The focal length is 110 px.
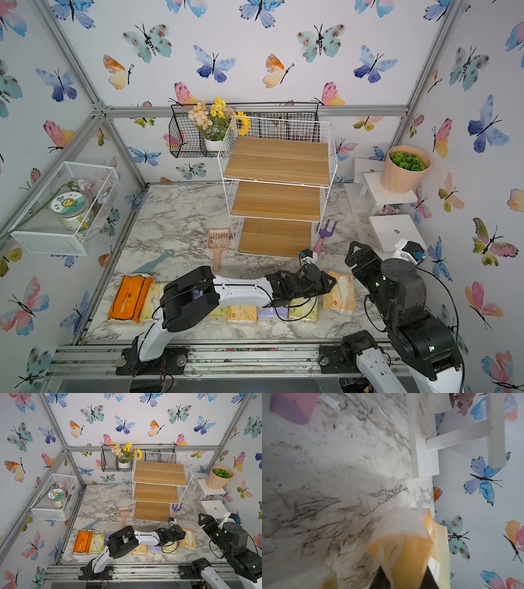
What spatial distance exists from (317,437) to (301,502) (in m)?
0.061

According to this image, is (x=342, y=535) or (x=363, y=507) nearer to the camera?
(x=342, y=535)

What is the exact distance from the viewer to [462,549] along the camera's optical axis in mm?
379

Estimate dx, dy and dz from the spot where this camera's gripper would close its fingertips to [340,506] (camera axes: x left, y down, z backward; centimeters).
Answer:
(6.8, -3.5, -3.9)

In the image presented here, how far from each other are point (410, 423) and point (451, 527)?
361mm

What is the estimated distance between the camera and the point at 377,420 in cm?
17.9

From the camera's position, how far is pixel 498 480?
29.4 centimetres

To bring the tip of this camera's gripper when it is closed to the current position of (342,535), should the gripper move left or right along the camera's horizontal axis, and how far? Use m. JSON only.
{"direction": "left", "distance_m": 0.067}

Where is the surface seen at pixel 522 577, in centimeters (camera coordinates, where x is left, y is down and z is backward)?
(-37.1, 23.4, -28.0)

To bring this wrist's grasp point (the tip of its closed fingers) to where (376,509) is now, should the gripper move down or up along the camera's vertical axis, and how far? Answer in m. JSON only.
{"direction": "up", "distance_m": 0.024}

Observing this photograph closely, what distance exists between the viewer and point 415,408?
248 mm

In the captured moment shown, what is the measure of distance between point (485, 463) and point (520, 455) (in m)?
0.073

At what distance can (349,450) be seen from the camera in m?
0.143

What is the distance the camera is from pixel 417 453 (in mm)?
251

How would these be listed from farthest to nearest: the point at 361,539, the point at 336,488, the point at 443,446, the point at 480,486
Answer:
the point at 480,486, the point at 443,446, the point at 361,539, the point at 336,488

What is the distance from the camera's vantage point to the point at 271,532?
0.307 ft

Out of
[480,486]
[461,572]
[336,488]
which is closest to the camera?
[336,488]

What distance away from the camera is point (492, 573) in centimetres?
32.4

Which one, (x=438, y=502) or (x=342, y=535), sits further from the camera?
(x=438, y=502)

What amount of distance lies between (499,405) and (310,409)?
9.47 inches

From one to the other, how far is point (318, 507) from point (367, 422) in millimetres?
125

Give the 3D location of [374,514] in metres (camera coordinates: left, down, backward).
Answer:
(0.026, 0.033, -0.171)

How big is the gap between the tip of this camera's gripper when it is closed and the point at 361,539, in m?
0.078

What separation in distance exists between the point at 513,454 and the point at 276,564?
0.475 m

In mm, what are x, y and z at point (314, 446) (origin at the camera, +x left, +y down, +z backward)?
(76, -40, -116)

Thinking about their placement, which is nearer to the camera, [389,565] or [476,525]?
[389,565]

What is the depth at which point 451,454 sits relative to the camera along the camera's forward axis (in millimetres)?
369
